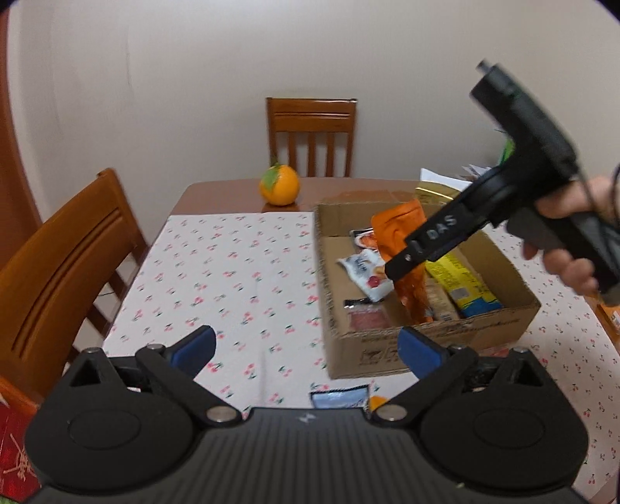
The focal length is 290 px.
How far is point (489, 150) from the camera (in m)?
1.262
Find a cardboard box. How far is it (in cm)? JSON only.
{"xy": [364, 352], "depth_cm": 24.6}
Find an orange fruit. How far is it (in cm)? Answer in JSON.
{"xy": [278, 186], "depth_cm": 52.3}
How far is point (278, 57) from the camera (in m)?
0.982
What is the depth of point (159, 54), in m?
0.888
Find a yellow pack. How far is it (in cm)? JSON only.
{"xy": [472, 296], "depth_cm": 32.0}
